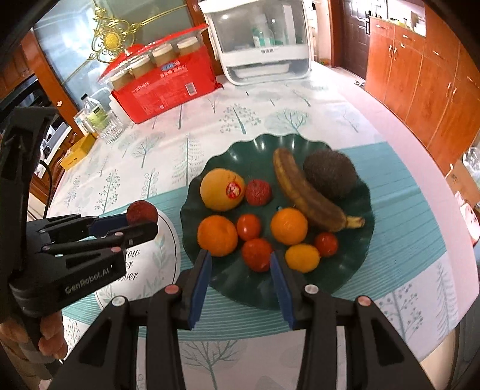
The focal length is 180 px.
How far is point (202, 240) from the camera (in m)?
0.194
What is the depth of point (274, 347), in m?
0.154
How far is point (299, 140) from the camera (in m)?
0.259
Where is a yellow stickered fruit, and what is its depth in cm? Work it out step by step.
Location: (222, 187)
Edges: (200, 184), (243, 196)
Span in pixels = sqrt((243 - 200)^2 + (196 - 184)^2) = 45 px
Real span: about 5.4 cm
Depth = focal length * real span / span in pixels = 180 * 5.4 / 45 = 21.6 cm
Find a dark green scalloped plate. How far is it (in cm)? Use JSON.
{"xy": [249, 159], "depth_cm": 27.2}
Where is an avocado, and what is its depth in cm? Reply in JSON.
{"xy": [329, 169], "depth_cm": 18.6}
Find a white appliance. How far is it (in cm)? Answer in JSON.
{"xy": [265, 56], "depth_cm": 35.2}
